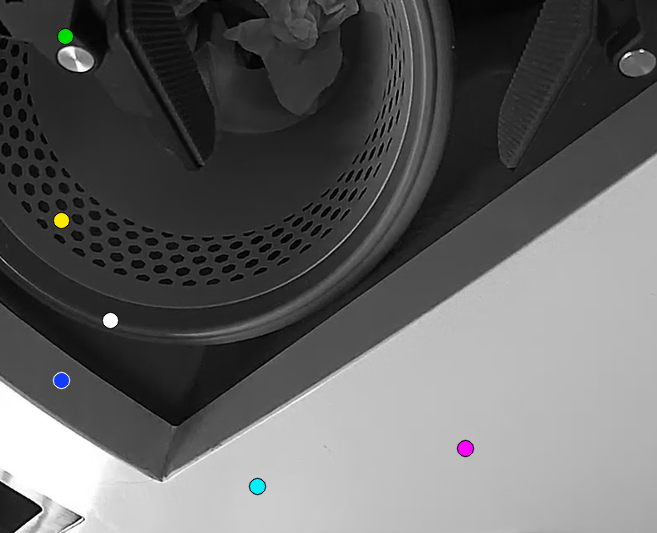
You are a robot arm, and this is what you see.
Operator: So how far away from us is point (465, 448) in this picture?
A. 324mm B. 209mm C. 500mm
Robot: B
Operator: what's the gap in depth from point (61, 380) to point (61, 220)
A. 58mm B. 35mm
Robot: A
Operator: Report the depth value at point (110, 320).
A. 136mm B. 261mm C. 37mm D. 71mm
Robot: B
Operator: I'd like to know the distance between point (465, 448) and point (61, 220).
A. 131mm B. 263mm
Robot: B
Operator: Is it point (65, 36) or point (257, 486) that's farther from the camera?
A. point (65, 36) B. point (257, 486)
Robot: B
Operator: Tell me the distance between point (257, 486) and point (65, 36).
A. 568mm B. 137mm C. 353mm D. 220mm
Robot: D
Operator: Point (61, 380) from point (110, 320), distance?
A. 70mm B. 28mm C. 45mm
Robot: C
